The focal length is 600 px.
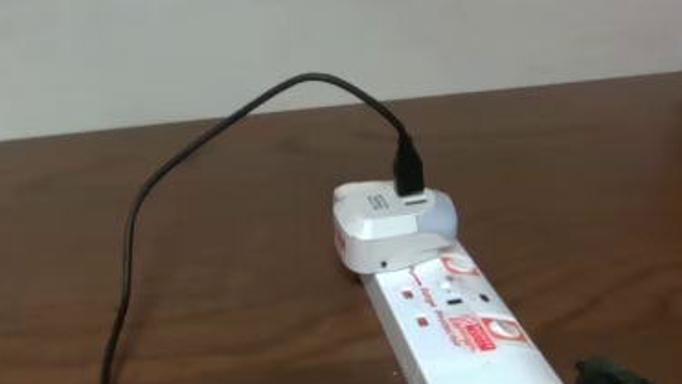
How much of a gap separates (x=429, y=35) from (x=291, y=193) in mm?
253

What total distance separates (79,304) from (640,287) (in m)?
0.35

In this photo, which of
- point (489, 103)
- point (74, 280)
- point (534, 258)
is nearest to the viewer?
point (74, 280)

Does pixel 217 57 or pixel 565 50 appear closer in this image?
pixel 217 57

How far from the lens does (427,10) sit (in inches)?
24.25

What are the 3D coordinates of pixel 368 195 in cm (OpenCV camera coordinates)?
(1.5, 0.2, 36.5)

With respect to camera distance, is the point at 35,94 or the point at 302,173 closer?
the point at 302,173

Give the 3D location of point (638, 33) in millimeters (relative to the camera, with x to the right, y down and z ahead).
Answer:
(312, -168, 686)

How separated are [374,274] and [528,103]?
14.09 inches

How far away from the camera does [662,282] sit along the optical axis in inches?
15.36

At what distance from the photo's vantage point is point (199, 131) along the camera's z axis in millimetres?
585

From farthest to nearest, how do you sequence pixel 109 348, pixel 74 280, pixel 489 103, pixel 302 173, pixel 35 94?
pixel 489 103 > pixel 35 94 > pixel 302 173 > pixel 74 280 > pixel 109 348

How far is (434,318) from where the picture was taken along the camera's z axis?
1.054 ft

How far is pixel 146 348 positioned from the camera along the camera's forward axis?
1.080ft

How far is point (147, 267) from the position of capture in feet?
1.30

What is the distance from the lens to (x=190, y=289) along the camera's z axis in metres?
0.38

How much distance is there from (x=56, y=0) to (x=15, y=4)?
3.7 cm

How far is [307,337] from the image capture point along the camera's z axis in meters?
0.34

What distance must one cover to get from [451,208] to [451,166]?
16.2 centimetres

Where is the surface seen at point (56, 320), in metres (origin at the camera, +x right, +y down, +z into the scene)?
(-0.176, 0.080, 0.347)

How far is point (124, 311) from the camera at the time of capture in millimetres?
350

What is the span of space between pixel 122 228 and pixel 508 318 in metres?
0.28
